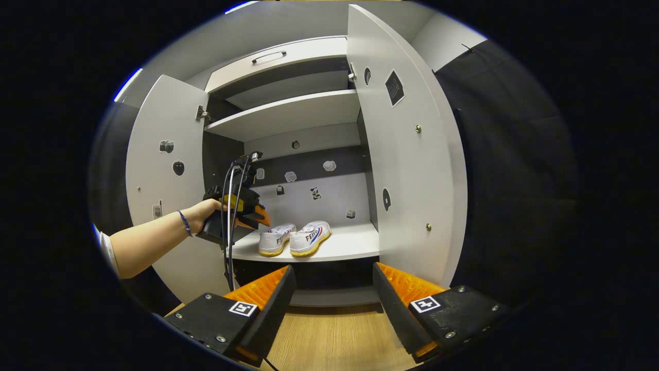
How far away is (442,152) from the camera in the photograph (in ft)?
0.323

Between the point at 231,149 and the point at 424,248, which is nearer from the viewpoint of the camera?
the point at 424,248

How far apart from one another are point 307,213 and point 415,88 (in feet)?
2.050

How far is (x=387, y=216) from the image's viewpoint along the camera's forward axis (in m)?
0.282

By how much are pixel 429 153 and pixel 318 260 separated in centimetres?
39.4

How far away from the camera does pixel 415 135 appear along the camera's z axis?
0.135 metres

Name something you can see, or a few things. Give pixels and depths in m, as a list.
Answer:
- shelf (355, 242): 0.457 m

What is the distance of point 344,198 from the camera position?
25.67 inches

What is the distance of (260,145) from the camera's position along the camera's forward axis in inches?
25.44

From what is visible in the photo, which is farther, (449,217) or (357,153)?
(357,153)

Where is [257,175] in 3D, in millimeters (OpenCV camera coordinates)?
(-316, -67, 659)

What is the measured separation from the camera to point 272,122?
0.497m

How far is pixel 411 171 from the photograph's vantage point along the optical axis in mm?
162

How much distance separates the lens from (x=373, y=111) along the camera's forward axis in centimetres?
25.1

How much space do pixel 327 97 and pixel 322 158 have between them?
0.981 ft

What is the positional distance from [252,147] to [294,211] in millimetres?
374

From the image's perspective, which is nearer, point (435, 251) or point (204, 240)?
point (435, 251)

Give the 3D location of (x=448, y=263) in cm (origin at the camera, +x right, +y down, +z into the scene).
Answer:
(9.9, 7.0, 9.8)
